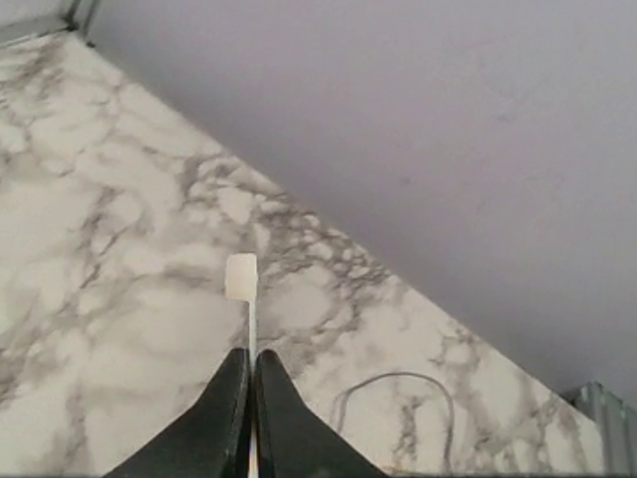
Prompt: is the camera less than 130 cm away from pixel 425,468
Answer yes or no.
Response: Yes.

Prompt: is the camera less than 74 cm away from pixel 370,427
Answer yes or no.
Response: Yes.

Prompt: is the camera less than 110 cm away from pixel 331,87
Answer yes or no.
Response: Yes.

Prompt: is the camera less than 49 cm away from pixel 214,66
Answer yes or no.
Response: No.

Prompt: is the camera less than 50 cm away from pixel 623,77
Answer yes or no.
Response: No.

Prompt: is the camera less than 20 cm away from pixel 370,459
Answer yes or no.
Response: No.

